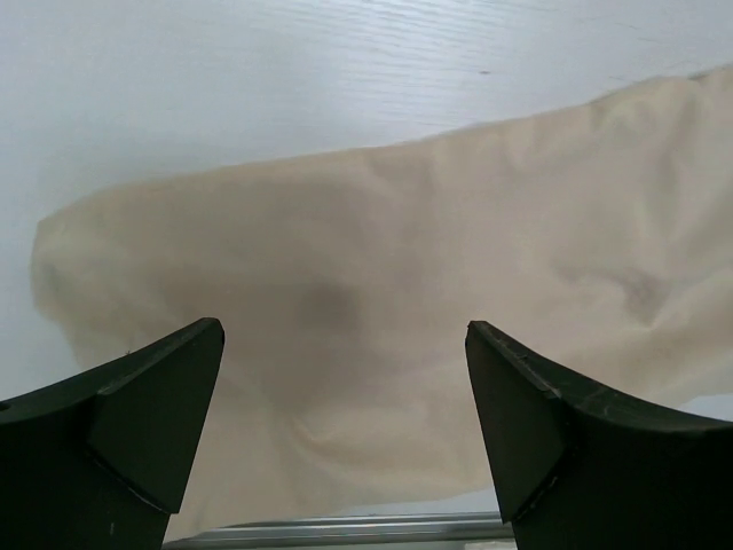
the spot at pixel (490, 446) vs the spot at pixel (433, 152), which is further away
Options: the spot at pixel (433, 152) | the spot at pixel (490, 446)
the spot at pixel (433, 152)
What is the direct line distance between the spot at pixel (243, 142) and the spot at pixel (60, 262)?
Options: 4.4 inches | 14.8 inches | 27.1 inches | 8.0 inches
4.4 inches
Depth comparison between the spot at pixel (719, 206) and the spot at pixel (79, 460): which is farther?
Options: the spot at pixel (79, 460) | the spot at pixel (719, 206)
the spot at pixel (719, 206)
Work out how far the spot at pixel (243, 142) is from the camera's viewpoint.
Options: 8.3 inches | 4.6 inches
8.3 inches
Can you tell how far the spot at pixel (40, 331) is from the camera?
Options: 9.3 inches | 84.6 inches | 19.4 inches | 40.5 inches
9.3 inches
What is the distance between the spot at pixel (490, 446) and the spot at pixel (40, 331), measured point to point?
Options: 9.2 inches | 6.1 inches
9.2 inches
